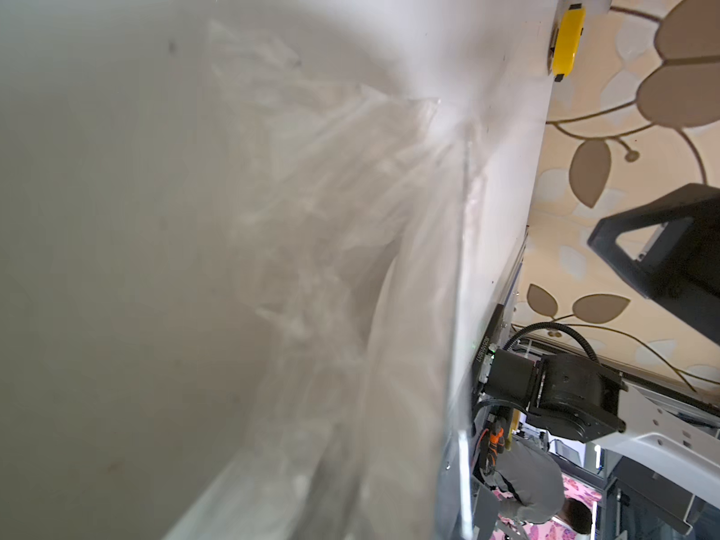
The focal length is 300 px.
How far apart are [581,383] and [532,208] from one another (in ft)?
1.100

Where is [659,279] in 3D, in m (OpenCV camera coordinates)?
(0.206, 0.006, 0.201)

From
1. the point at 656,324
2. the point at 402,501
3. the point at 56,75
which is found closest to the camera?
the point at 56,75

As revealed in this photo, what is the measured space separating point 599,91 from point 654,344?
0.468 m

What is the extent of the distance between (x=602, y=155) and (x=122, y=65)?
622 mm

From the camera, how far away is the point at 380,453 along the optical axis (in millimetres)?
168

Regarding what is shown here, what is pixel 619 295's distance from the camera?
56.8cm

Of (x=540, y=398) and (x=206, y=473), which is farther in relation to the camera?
(x=540, y=398)

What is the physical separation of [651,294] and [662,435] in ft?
0.741

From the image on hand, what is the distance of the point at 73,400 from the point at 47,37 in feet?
0.171

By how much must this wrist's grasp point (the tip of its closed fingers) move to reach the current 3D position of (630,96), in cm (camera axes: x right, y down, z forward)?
(38.7, -28.5, 32.6)

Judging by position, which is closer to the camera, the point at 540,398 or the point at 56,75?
the point at 56,75

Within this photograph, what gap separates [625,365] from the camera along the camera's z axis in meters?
0.631

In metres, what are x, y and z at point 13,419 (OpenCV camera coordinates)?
(-0.054, 0.022, 0.048)

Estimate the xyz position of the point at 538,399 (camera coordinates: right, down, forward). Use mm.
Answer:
(224, 152, 372)

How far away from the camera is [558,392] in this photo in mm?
354

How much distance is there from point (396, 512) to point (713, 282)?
0.827 ft

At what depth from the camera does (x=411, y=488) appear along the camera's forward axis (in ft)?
0.220

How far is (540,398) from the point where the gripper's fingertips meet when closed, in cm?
36.7

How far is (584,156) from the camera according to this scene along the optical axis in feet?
1.601

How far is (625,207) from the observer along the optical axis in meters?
0.491

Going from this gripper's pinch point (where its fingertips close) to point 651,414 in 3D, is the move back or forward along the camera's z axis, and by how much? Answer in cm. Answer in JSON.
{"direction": "forward", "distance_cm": 23.9}

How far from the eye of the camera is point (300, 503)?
0.117m

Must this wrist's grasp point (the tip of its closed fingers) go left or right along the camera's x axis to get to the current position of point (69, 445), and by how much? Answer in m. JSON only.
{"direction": "left", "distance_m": 0.055}

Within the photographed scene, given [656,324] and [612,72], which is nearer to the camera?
[612,72]

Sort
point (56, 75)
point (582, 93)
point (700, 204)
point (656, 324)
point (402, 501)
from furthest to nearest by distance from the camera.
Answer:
point (656, 324) → point (582, 93) → point (700, 204) → point (402, 501) → point (56, 75)

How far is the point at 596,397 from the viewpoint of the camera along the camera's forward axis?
0.342 metres
